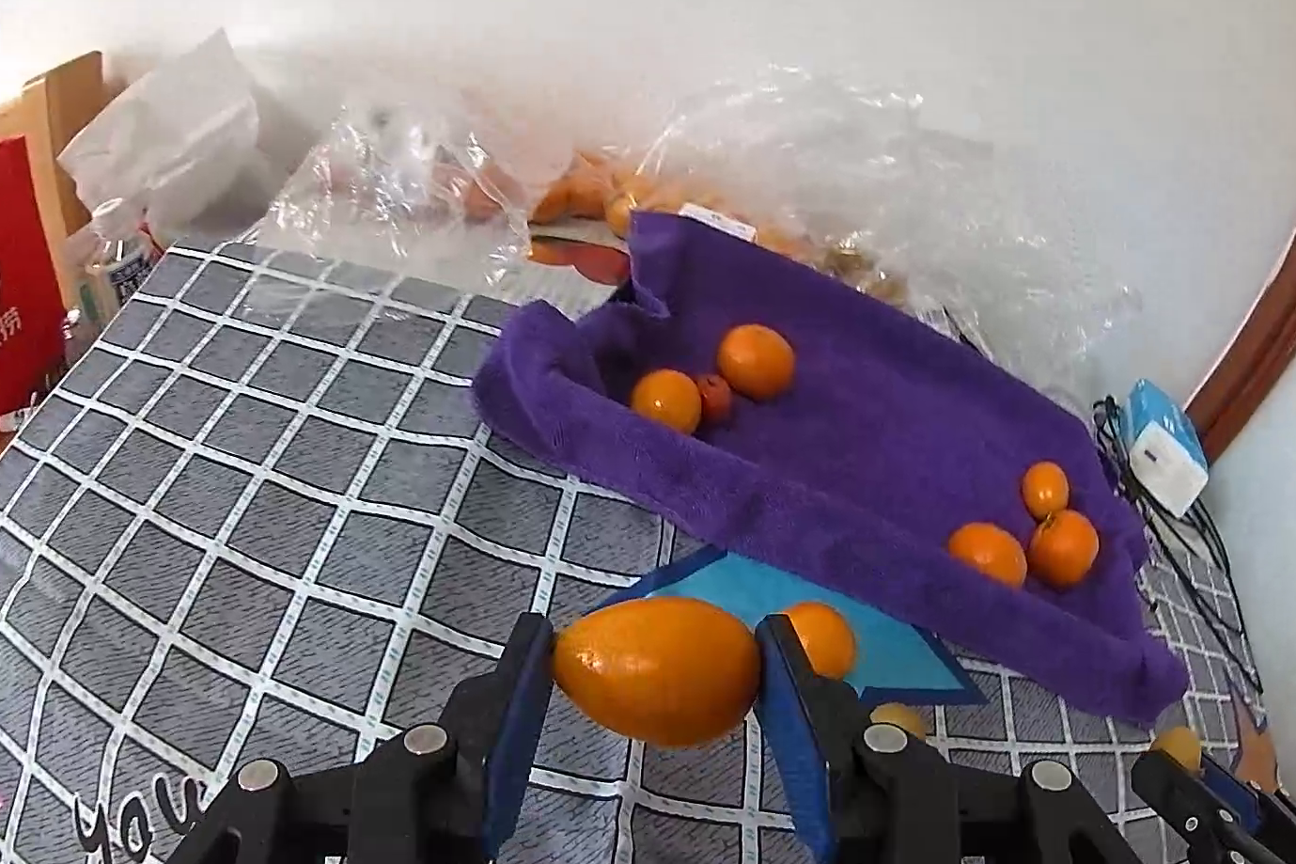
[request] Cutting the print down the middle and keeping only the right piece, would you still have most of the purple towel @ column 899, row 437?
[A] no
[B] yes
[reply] [B]
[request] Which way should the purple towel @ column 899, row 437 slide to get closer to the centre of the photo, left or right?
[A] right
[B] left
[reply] [B]
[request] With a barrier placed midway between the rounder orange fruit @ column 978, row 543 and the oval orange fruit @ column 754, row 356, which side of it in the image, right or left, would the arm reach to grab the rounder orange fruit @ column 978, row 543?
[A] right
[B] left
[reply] [A]
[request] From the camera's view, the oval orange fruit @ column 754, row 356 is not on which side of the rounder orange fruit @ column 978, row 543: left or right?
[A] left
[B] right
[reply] [B]
